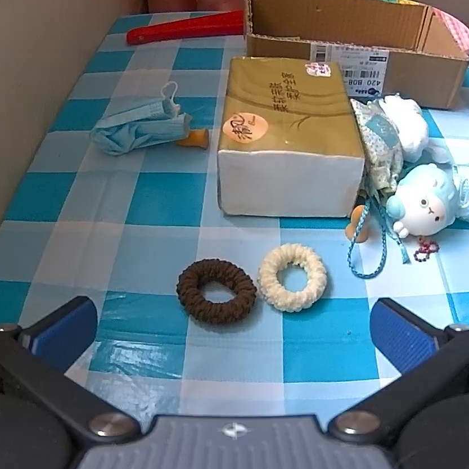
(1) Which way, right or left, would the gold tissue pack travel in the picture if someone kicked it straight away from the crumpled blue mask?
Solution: right
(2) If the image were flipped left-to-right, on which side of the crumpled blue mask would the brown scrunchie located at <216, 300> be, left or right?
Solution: left
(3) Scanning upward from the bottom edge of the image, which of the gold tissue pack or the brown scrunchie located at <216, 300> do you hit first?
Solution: the brown scrunchie
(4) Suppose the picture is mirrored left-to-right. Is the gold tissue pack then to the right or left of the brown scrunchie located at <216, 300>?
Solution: left
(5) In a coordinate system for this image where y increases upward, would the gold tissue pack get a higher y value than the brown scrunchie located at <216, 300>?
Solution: yes
